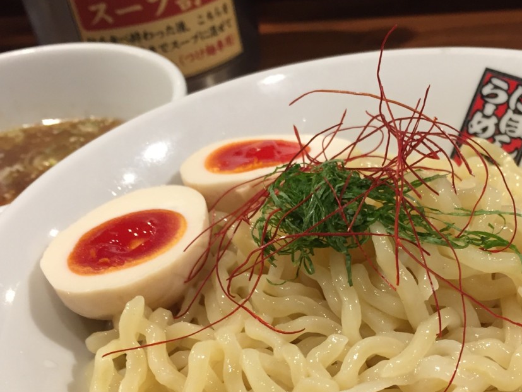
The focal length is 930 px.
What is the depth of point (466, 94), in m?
0.301
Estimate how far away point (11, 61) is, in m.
0.353
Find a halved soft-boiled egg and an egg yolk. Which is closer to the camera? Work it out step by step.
Halved soft-boiled egg: pixel (252, 164), depth ≈ 28.8 cm
Egg yolk: pixel (125, 241), depth ≈ 26.0 cm
Comparison: 26.0 < 28.8
Closer: egg yolk
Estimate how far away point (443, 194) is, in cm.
24.7
